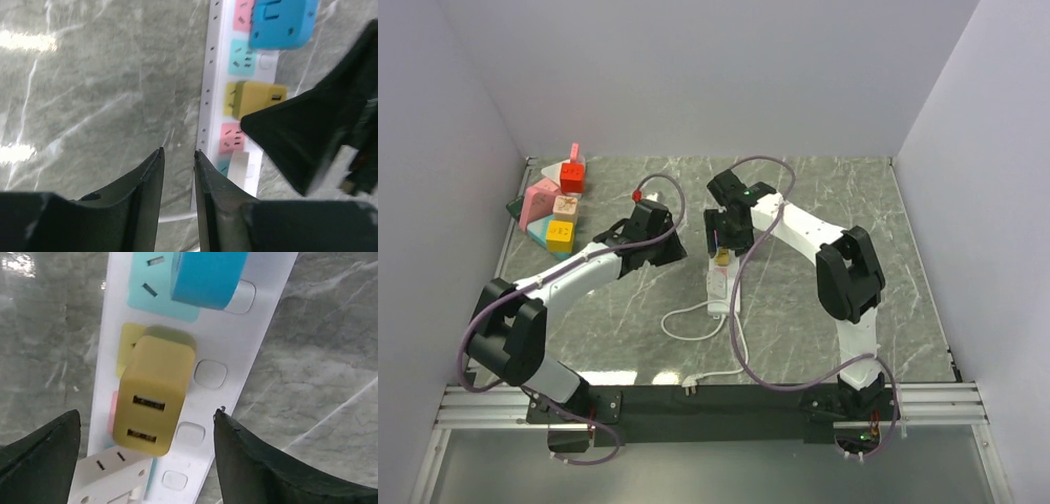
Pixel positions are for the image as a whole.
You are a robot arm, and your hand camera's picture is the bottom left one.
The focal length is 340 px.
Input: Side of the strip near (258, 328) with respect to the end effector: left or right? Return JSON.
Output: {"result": "right"}
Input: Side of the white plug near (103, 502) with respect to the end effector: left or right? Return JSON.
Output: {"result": "left"}
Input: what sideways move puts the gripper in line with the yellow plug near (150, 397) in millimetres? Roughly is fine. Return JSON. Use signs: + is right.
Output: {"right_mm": 3}
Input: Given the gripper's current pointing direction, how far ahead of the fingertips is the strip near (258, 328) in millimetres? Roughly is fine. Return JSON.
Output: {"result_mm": 34}
